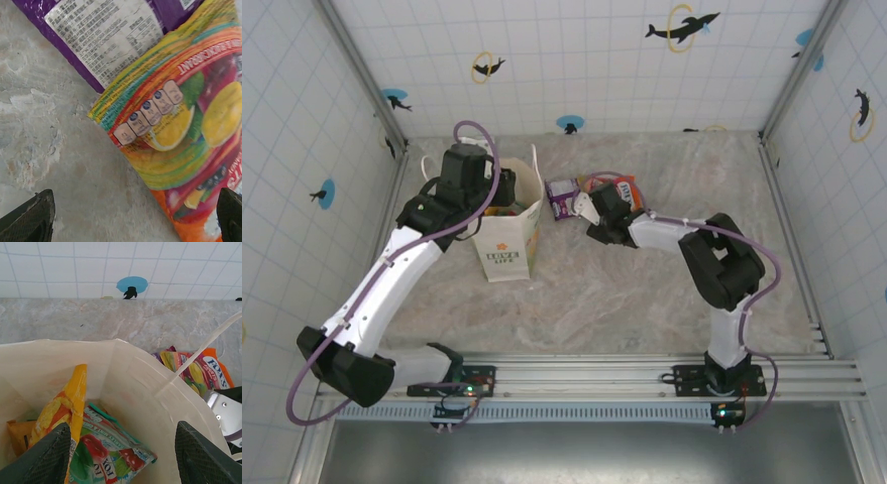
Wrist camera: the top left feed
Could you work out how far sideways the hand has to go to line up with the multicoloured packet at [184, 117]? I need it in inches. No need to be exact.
Close to 1 in right.
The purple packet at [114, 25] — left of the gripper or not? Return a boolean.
true
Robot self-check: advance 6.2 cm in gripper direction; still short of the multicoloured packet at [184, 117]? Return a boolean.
false
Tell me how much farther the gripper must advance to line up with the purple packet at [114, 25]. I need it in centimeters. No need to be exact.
Roughly 5 cm ahead of the tips.
